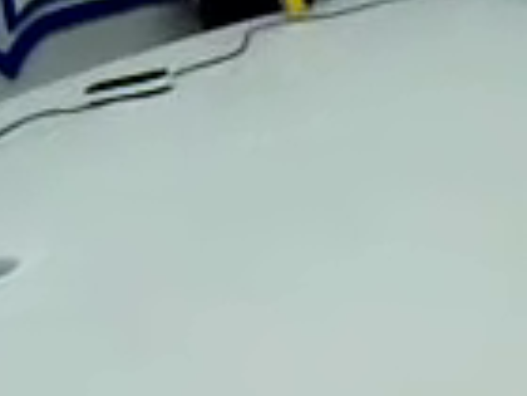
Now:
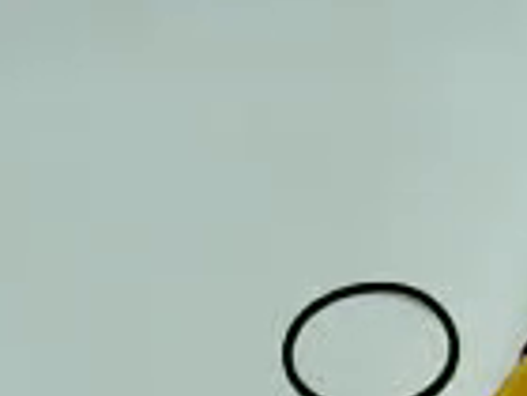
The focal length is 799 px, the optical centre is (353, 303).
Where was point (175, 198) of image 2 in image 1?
out of view
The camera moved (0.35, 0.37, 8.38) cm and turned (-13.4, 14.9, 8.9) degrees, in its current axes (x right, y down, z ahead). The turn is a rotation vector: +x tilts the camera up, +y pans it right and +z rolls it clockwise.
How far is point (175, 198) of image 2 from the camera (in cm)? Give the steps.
In image 1: out of view, so can't triangulate
Depth ~ 25.4 cm
